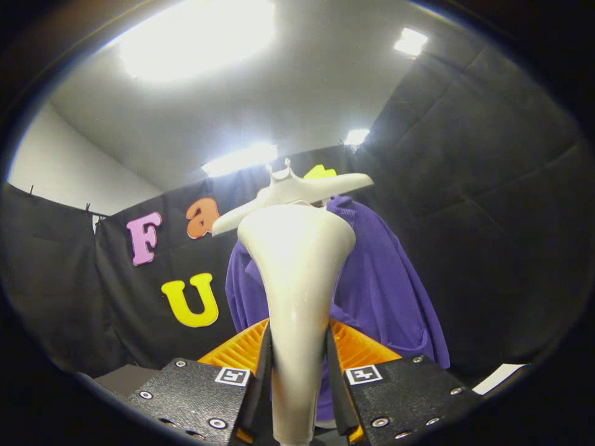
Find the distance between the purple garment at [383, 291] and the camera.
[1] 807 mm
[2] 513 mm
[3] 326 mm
3
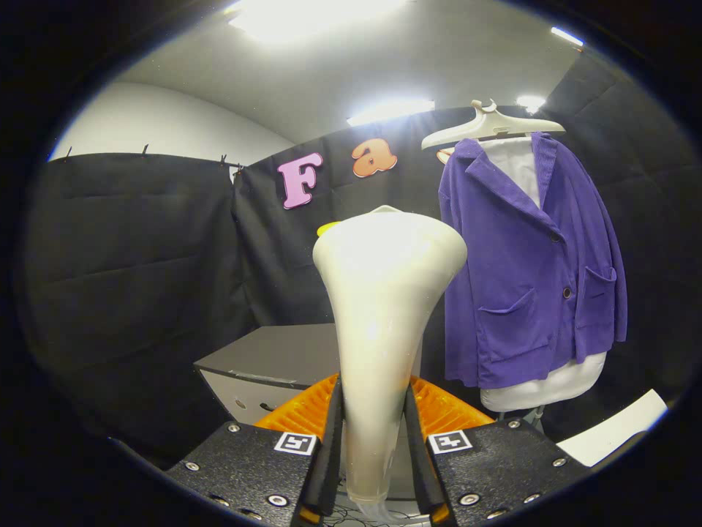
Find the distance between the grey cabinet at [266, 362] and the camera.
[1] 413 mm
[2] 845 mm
1
